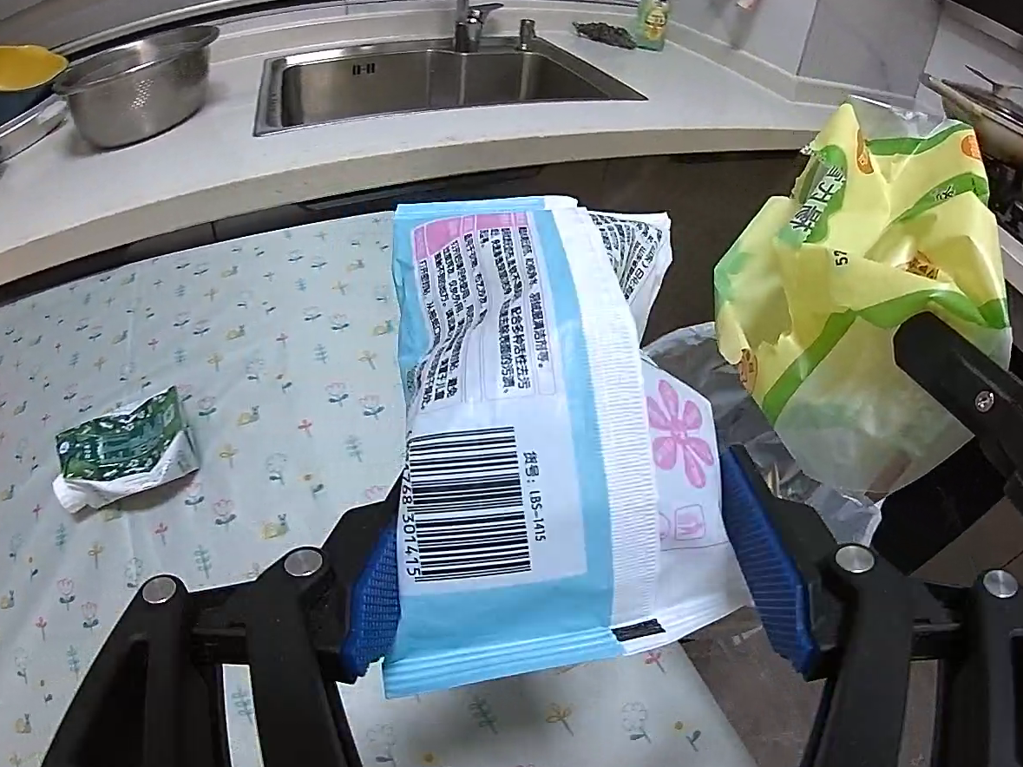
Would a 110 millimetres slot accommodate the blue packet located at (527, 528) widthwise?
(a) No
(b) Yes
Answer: b
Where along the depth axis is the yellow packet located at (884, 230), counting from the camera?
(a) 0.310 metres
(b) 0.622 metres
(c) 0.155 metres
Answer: c
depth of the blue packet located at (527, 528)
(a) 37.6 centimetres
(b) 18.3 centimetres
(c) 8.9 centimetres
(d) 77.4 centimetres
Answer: c
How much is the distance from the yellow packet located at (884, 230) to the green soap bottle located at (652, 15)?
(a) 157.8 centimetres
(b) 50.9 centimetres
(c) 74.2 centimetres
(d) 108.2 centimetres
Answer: d
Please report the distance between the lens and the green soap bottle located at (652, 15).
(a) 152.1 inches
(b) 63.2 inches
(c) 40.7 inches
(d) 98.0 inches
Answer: c
